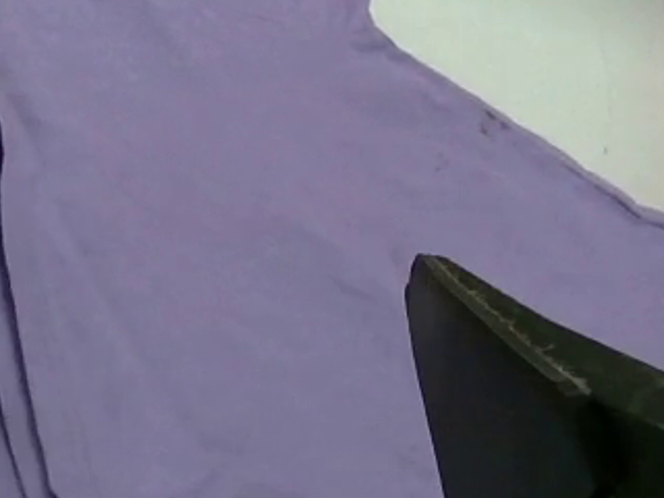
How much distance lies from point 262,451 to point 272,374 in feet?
0.114

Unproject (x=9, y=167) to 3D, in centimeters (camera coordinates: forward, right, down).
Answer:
(30.5, -12.7, -3.2)

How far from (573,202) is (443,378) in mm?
445

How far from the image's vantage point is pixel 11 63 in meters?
0.309

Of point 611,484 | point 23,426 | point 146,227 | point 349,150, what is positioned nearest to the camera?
point 611,484

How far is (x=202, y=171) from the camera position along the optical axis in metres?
0.367

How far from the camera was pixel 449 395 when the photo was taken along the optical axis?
0.131m

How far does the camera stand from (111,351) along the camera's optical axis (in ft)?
1.090

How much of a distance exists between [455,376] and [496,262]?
0.383m

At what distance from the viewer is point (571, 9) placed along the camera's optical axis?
574 mm

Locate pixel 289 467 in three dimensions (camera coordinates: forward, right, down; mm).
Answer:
(389, -21, 101)

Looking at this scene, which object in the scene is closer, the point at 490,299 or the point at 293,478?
the point at 490,299

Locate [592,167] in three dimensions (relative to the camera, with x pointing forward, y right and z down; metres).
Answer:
(0.573, 0.172, -0.056)

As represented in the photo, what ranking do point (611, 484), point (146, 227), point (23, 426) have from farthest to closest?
point (146, 227), point (23, 426), point (611, 484)

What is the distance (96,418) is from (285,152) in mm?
155

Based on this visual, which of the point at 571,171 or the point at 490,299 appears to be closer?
the point at 490,299

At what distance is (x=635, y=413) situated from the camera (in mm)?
82

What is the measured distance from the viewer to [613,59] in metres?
0.601

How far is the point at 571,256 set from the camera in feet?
1.788

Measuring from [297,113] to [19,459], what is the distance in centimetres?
20.7

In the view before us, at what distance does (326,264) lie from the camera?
1.354 feet

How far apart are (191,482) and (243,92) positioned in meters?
0.179
